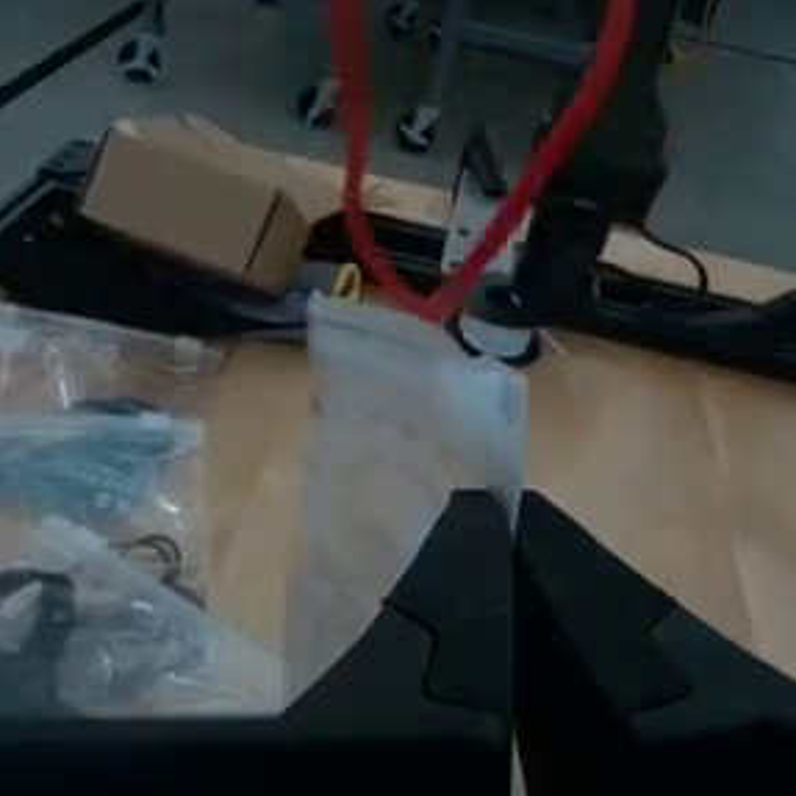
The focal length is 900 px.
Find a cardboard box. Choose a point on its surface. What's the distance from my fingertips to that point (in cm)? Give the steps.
Where the fingertips would meet: pixel (508, 528), depth ≈ 11.0 cm
Cardboard box: pixel (192, 192), depth ≈ 48.3 cm
Ahead = object depth - fingertip depth = 48.3 - 11.0 = 37.3 cm
Right of the fingertips ≈ -13.5 cm
Down from the fingertips ≈ -11.5 cm
Straight-line distance = sqrt(ahead^2 + right^2 + down^2) = sqrt(37.3^2 + (-13.5)^2 + (-11.5)^2) = 41.3 cm
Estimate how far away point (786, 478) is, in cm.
54.9
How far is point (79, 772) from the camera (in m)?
0.035
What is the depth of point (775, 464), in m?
0.558
